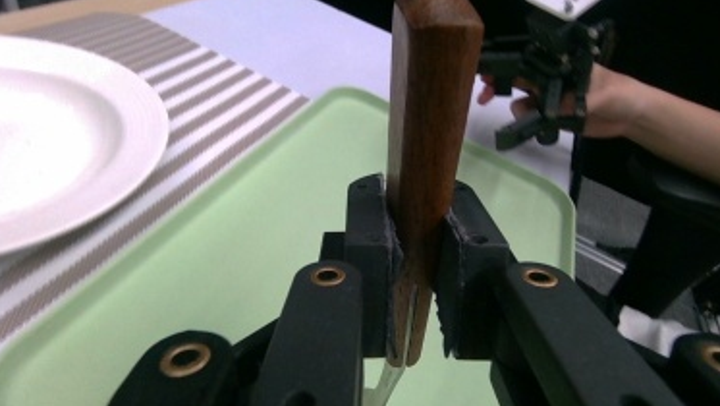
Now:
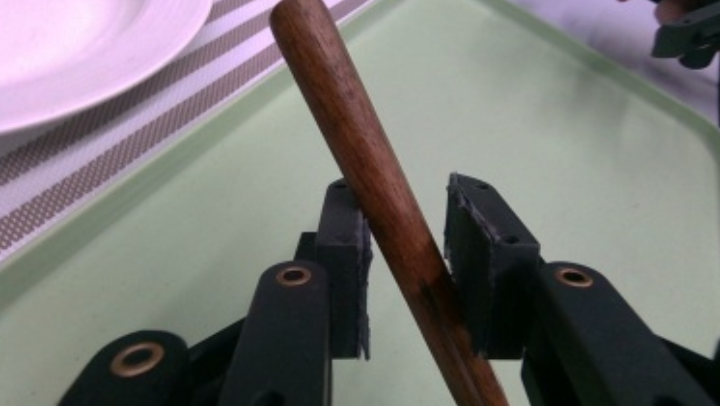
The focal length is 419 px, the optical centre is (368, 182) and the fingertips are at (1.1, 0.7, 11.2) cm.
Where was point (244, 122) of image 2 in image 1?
[200, 213]
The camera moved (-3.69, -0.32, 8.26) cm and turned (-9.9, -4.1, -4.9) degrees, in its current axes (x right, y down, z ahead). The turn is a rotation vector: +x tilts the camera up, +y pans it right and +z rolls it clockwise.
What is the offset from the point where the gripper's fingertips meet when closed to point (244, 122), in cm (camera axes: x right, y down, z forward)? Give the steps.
Match in image 1: (200, 213)
Lens distortion: small, but the shift is too small to rely on once the turn is undone
Estimated depth: about 19.5 cm
Right of the camera = (x - centre x) * depth / focal length = (244 - 368) * 19.5 / 419 = -5.8 cm
Down from the camera = (y - centre y) * depth / focal length = (122 - 182) * 19.5 / 419 = -2.8 cm
From the fingertips = (right, down, depth) - fingertips = (-5.8, -2.8, 19.5) - (1.1, 0.7, 11.2) = (-6.9, -3.5, 8.3) cm
Would closing now pinch that exact spot? no
